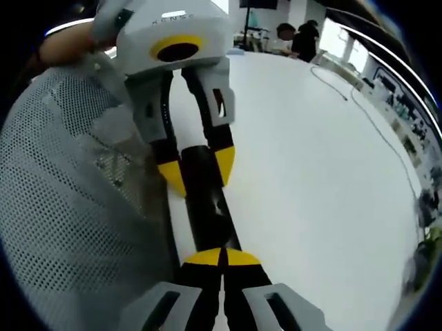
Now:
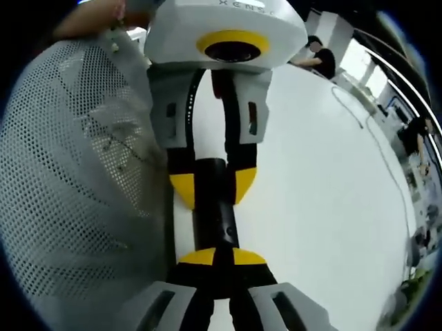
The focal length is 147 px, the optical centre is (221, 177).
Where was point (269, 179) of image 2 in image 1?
[255, 159]
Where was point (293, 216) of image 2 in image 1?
[284, 190]
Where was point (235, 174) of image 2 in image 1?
[215, 155]
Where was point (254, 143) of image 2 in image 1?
[226, 124]
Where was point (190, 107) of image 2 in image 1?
[164, 105]
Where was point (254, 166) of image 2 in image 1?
[231, 145]
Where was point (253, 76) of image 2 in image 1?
[212, 67]
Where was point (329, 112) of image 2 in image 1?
[310, 90]
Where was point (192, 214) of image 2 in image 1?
[185, 203]
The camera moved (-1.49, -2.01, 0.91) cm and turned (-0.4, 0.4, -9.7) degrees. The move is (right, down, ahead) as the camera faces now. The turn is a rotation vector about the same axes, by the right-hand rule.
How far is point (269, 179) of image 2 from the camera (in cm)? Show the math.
In image 1: (255, 159)
Lens distortion: small
Without the rotation = (255, 159) rotated by (0.4, -0.4, 9.7) degrees = (257, 164)
Shift in y = 164 - 179 = -15 px
Pixels from centre = 164 - 177 = -13 px
Depth = (focal length · move down - pixels from centre · move ahead) / shift = (147 · (-2.01) - (-13) · 0.91) / (-15) = (-295.47 - (-11.83)) / (-15) = -283.64 / (-15) = 18.9 cm
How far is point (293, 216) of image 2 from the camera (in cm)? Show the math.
In image 1: (284, 190)
Lens distortion: too large to triangulate
Depth ≈ 15.9 cm
